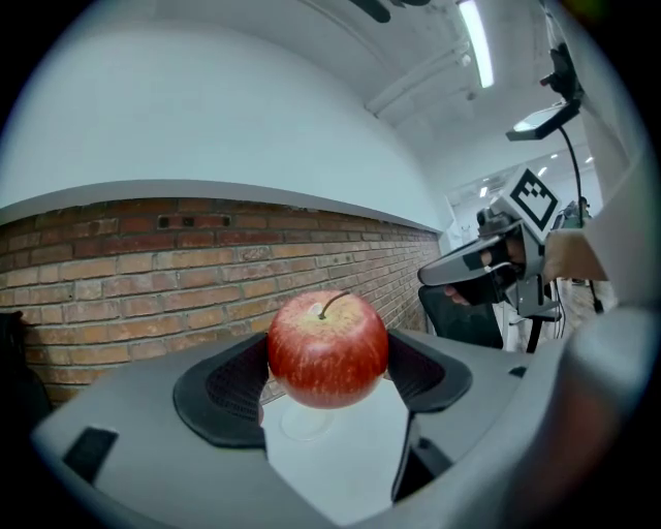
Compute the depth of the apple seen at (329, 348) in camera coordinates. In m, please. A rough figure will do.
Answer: Maybe 0.06 m.
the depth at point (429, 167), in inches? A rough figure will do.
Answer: Roughly 93 in from the viewpoint.
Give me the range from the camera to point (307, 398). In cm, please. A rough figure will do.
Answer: It's roughly 6 cm from the lens.
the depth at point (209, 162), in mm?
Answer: I'd estimate 289 mm.
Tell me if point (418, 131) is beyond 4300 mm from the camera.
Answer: no
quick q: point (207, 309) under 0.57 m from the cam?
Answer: yes
